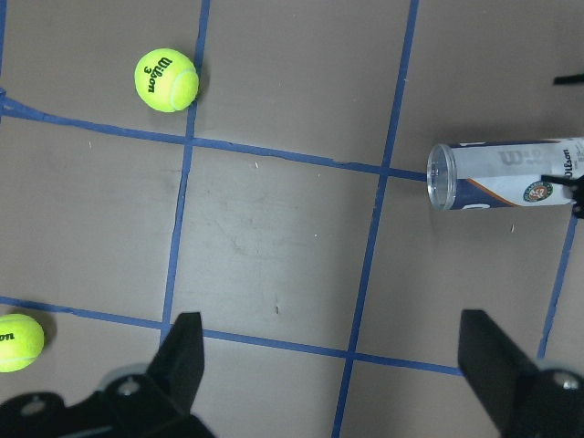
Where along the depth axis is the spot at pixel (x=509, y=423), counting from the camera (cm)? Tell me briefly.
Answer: The spot at pixel (x=509, y=423) sits about 7.8 cm away.
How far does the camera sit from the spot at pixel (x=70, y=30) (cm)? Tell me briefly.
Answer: I'd estimate 49.2 cm.
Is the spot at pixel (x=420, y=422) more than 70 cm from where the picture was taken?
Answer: No.
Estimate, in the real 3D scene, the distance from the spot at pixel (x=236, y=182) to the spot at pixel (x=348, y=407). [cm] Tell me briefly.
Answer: About 32.0 cm, straight-line.
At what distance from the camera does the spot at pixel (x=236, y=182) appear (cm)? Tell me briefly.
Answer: The camera is 51.2 cm from the spot at pixel (x=236, y=182).
